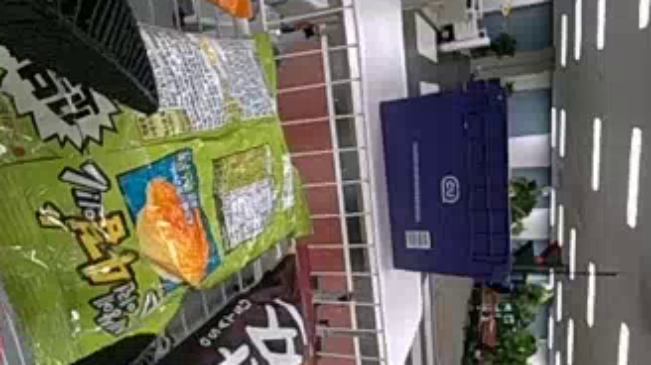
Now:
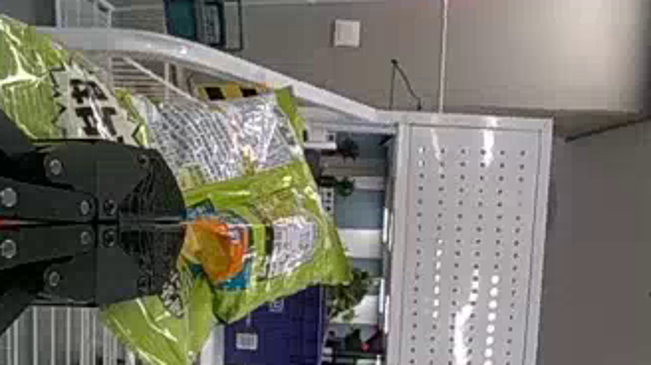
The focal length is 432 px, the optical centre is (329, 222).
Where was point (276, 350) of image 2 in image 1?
[455, 248]
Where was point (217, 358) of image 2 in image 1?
[386, 260]
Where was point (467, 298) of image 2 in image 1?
out of view
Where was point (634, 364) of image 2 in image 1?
out of view
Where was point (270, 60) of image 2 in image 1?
out of view
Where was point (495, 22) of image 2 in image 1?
out of view
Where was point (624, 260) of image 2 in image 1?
out of view
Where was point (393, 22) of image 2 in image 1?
out of view
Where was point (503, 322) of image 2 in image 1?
out of view
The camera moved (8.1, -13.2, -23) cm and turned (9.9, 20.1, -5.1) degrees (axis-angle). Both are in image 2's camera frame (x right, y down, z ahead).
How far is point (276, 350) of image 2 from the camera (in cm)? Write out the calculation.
In image 1: (455, 248)
Lens distortion: small
Without the rotation = (455, 248) rotated by (-9.9, -20.1, 5.1) degrees = (295, 327)
Disparity in y = 327 - 350 = -23 px
Pixels from centre = 327 - 222 = 105 px
Depth = (focal length * move down - pixels from centre * move ahead) / disparity = (432 * (-13.2) - 105 * (-23)) / (-23) = (-5702.4 - (-2415)) / (-23) = -3287.4 / (-23) = 142.9 cm
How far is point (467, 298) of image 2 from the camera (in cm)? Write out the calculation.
In image 1: out of view, so can't triangulate
Estimated depth: about 56.4 cm
